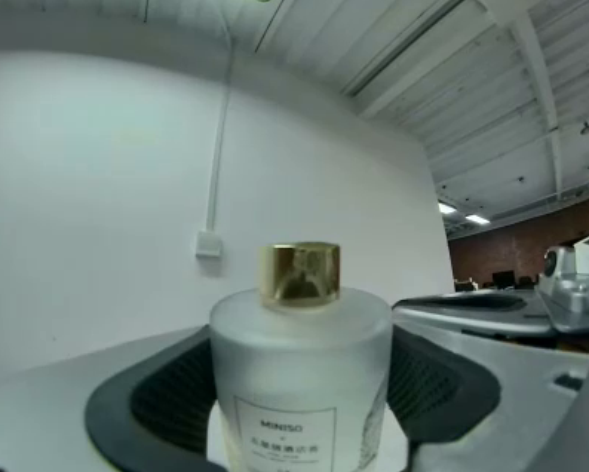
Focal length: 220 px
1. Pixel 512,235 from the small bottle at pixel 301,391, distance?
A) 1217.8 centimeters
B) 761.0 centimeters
B
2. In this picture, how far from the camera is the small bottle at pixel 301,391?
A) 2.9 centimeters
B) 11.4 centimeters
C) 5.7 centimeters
C
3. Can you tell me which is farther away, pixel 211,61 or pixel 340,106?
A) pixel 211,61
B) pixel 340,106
B
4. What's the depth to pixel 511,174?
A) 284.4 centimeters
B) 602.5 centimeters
A
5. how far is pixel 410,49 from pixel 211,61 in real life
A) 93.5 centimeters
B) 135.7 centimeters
B
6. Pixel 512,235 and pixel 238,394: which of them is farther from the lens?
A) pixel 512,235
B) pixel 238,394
A
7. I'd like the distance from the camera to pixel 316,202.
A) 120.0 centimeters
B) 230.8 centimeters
A
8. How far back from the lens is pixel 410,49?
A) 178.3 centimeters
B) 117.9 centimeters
B
